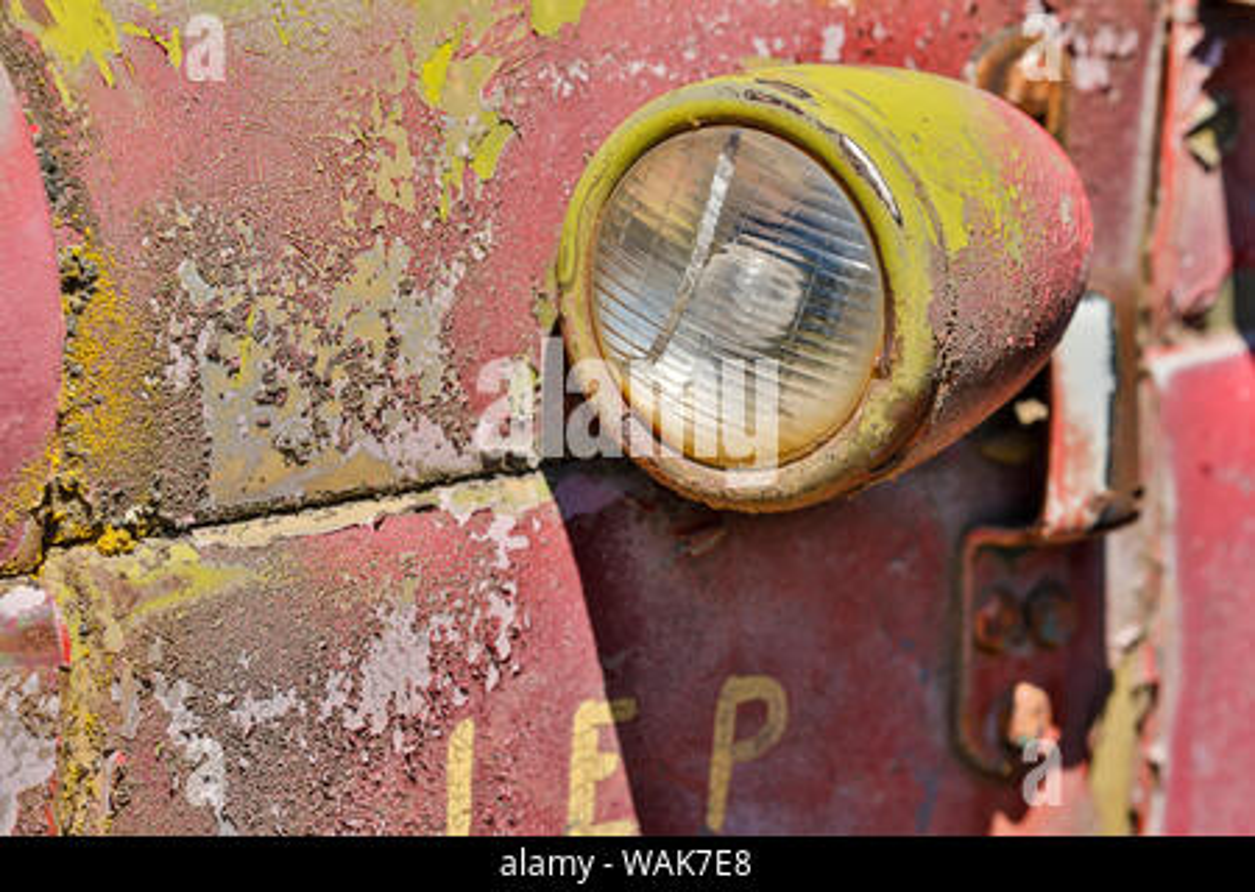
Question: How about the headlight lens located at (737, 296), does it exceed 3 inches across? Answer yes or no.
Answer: yes

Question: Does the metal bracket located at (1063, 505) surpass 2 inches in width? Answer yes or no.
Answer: yes

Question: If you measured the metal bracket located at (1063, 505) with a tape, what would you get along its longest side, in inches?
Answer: 11.6 inches

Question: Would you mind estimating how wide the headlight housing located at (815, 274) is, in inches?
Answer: 8.4 inches

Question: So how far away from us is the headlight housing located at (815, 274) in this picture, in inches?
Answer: 45.1 inches

